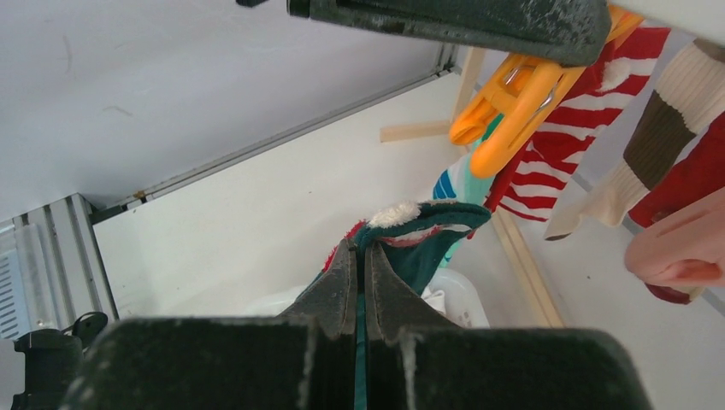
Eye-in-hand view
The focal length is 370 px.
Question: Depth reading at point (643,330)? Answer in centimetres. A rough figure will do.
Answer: 50 centimeters

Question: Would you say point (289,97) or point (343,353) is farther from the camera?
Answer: point (289,97)

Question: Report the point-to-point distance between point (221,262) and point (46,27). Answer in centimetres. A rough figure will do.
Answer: 33 centimeters

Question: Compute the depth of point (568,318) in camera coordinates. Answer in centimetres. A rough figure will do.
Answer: 50 centimeters

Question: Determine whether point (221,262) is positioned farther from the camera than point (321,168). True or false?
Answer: false

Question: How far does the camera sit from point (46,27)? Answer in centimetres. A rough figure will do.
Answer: 40 centimeters

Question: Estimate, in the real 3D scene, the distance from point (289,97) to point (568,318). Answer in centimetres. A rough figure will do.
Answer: 56 centimeters

